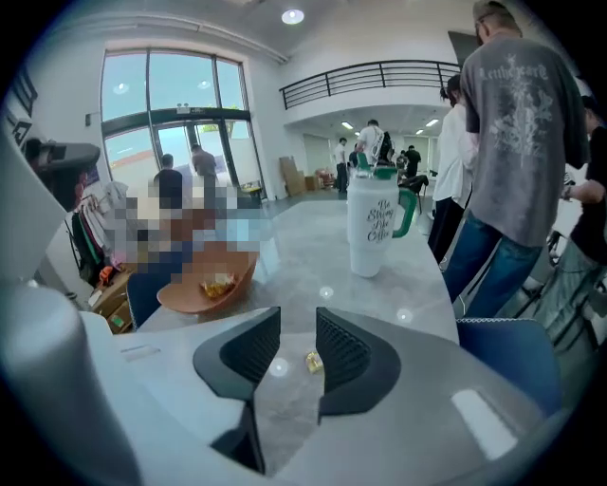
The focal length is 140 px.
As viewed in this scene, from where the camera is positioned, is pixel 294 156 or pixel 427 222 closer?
pixel 427 222

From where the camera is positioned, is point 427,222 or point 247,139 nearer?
point 427,222

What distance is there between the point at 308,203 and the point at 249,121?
4087 mm

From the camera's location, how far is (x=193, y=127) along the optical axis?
217.9cm

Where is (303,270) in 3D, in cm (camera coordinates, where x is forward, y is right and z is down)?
(37.6, 0.8, 8.4)

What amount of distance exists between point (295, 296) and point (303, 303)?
2.6 cm

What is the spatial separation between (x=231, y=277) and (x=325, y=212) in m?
0.556

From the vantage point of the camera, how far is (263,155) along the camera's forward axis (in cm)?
359.8

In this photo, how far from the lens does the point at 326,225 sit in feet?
1.940

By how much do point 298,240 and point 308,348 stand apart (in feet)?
1.185

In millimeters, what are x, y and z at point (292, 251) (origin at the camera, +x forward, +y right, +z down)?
(464, -28, 40)

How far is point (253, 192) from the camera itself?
3.490 metres

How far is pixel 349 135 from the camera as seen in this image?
19.134 feet

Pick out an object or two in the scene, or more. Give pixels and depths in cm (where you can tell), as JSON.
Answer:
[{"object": "bowl", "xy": [189, 289], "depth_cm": 30.0}, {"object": "small gold sweet", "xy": [310, 361]}]

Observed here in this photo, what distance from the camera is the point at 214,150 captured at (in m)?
2.741

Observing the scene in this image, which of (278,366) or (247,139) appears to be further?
(247,139)

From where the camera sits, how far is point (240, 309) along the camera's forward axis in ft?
0.932

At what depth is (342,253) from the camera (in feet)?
1.353
